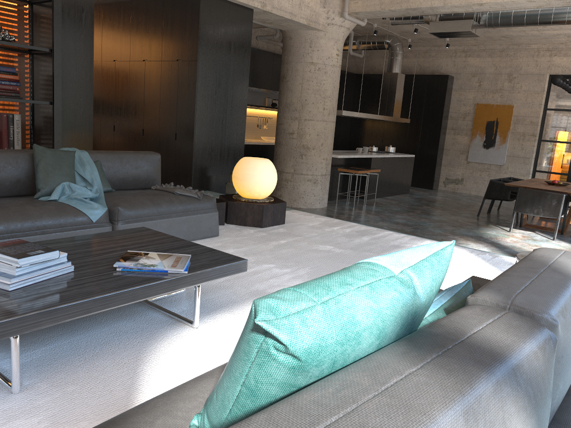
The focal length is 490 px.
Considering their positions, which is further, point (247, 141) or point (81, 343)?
point (247, 141)

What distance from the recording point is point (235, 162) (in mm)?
7291

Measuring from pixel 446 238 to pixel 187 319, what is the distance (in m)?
5.64

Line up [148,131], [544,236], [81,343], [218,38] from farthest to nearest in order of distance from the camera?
[544,236]
[148,131]
[218,38]
[81,343]

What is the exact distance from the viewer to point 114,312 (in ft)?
8.36

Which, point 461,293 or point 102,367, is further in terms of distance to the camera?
point 102,367

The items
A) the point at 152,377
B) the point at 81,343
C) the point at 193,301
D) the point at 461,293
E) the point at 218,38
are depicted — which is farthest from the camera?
the point at 218,38

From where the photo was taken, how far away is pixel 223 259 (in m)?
2.58

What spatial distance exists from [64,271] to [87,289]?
23cm

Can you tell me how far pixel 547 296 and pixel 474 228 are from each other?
7.53m

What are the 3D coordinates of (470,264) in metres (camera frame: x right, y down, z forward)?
(1.55, 0.42, 4.14)

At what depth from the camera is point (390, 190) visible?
37.0 feet

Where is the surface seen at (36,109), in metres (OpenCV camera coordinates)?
(-2.71, -1.14, 5.38)

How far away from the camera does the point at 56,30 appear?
487 centimetres

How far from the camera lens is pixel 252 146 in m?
11.4

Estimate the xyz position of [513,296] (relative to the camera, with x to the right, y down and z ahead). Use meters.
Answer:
(0.55, 0.20, 1.20)

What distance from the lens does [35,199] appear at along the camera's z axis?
336cm

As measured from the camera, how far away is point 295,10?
7539mm

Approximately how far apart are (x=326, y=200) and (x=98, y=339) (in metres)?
7.16

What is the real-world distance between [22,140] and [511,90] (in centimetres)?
1116

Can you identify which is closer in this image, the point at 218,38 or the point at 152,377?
the point at 152,377

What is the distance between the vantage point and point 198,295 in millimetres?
2411

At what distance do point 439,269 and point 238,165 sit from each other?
159 inches
